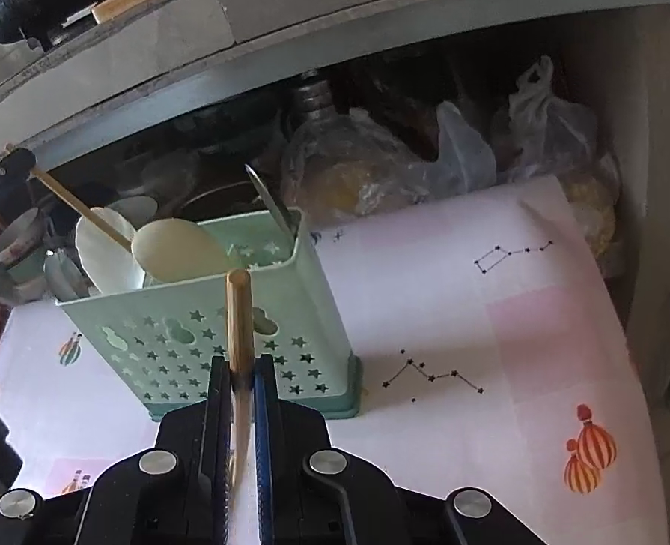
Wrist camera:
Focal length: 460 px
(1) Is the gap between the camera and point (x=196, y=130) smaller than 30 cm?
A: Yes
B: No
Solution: B
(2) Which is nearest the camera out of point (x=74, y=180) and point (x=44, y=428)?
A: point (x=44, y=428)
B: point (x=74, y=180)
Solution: A
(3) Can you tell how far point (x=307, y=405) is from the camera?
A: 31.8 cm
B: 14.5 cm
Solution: A
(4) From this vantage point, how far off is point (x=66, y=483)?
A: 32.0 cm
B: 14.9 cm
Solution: A
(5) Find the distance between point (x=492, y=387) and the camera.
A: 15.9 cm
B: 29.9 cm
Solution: B
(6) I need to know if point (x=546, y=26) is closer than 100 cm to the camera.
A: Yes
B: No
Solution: A
